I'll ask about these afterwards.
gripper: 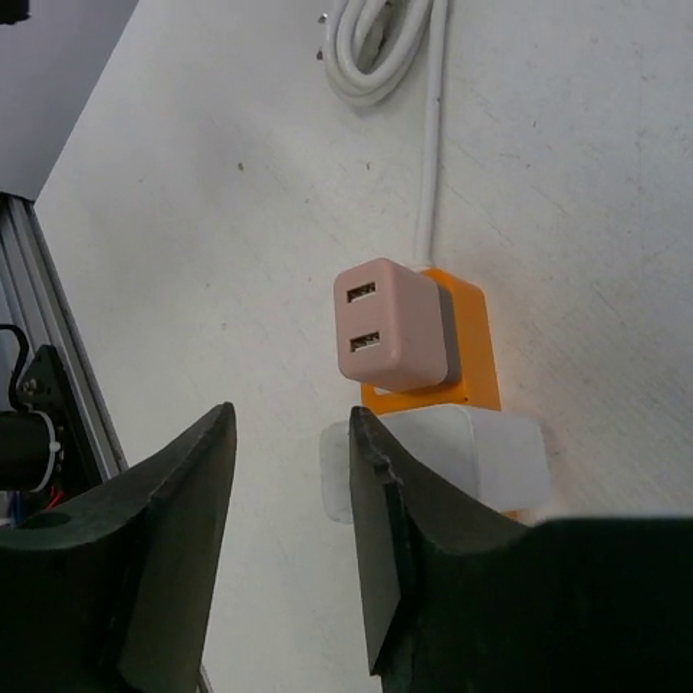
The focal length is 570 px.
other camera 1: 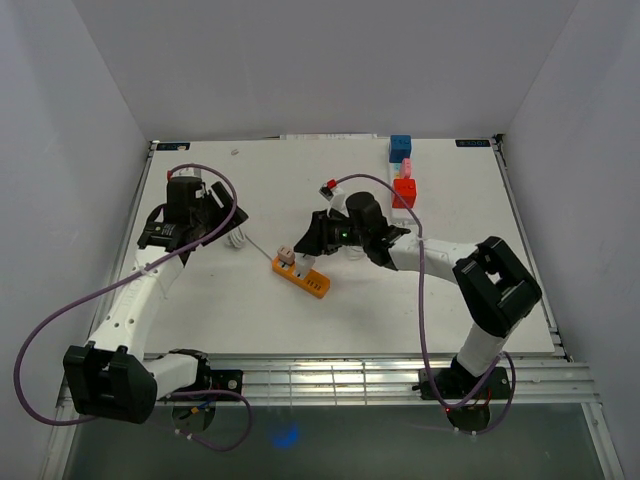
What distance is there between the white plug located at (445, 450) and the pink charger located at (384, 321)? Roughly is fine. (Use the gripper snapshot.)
Best guess: 51 millimetres.
